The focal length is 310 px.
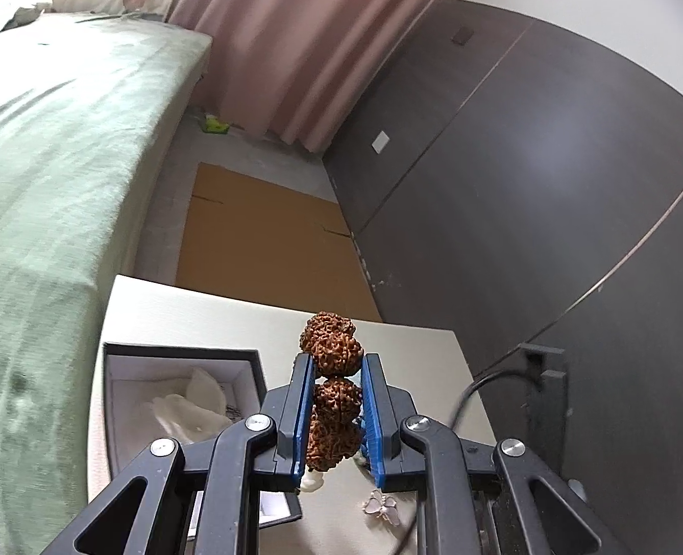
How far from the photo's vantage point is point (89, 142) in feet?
0.965

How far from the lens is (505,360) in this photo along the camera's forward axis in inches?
26.75

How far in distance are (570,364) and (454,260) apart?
0.447m

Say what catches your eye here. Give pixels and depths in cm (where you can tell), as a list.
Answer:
- open black jewelry box [180,371]: 17.9 cm
- butterfly brooch [382,504]: 22.1 cm
- dark wardrobe [563,172]: 60.7 cm
- green bed [22,193]
- brown bumpy seed-bead bracelet [334,387]
- black cable [482,382]

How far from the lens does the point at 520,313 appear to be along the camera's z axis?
2.197 ft

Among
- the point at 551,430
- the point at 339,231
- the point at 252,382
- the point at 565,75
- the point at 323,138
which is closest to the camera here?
the point at 551,430

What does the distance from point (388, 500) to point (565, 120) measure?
0.906 metres

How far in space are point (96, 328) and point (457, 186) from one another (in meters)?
0.955

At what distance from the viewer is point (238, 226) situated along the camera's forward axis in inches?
39.62

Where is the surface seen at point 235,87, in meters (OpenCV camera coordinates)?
(-0.483, -0.876, 1.192)

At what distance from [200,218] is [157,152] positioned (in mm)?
417

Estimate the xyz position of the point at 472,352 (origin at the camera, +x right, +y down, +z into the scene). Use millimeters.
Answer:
(346, 197, 764)

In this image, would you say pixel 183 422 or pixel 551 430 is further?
pixel 183 422

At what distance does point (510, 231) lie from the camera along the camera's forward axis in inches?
28.75

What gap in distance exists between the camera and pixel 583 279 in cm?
54.7

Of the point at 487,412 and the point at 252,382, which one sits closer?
the point at 252,382

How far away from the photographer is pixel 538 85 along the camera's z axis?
66.2 centimetres

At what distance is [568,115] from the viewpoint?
1.925ft
